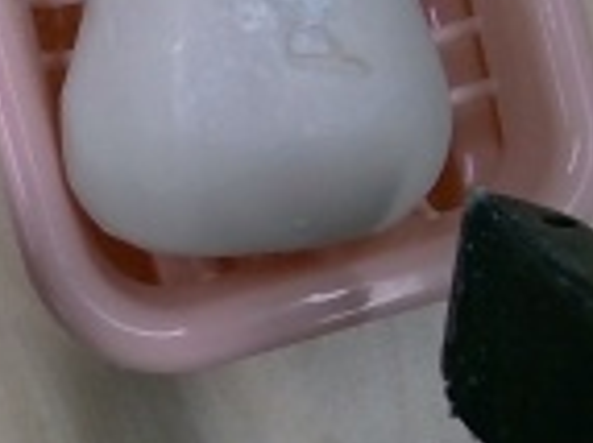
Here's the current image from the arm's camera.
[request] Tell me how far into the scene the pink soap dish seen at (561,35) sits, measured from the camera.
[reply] Roughly 13.7 cm
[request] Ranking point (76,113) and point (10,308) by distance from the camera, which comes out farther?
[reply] Point (10,308)
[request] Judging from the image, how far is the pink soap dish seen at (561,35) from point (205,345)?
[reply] Roughly 6.7 cm
